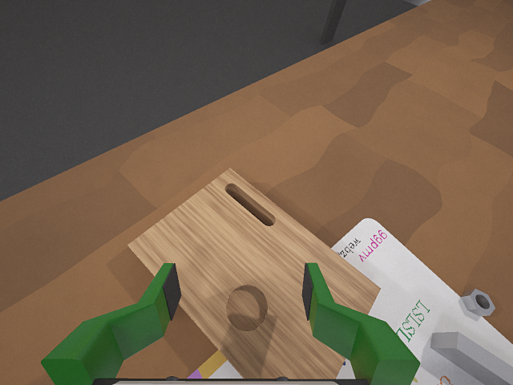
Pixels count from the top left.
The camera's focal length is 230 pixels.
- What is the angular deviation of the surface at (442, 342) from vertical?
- 0°
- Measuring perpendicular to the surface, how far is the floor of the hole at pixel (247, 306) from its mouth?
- 6mm
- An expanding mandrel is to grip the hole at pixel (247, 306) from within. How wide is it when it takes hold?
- 26mm
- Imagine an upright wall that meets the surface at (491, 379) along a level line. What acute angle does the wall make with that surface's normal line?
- 90°
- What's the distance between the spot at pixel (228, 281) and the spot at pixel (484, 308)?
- 197mm
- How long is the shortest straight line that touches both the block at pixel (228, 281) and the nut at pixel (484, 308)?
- 80mm
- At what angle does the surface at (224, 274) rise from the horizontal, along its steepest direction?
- 0°
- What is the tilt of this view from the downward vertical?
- 34°
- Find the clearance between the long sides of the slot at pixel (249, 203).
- 11mm
